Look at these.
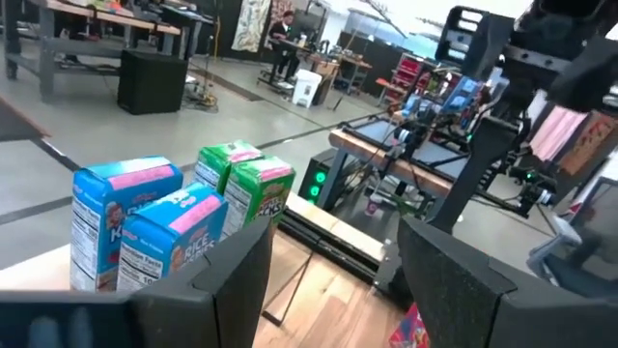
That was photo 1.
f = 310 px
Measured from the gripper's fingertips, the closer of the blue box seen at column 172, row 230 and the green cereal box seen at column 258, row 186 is the blue box.
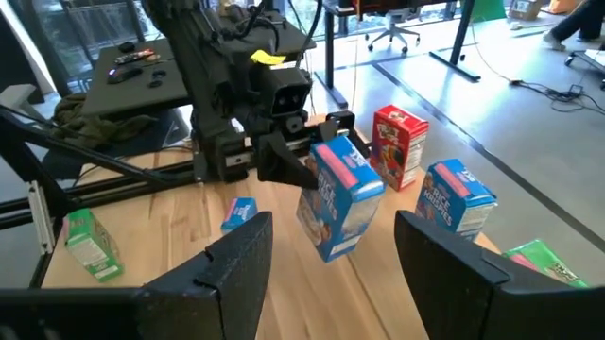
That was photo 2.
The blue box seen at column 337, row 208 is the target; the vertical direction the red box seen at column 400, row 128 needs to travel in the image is down.
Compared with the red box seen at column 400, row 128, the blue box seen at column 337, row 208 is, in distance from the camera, closer.
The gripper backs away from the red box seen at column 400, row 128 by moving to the left.
